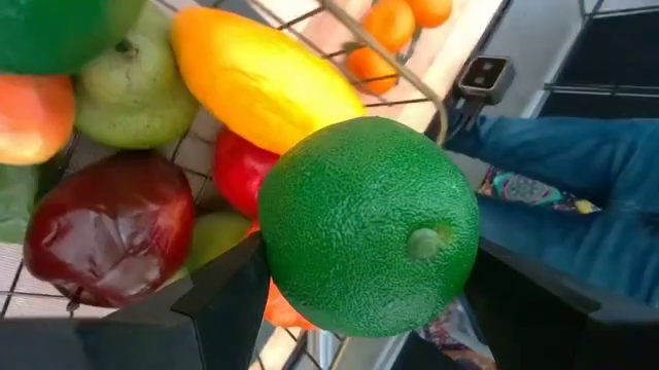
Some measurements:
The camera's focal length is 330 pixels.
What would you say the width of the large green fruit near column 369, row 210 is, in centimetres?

5.8 cm.

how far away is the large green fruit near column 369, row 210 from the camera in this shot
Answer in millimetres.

79 mm.

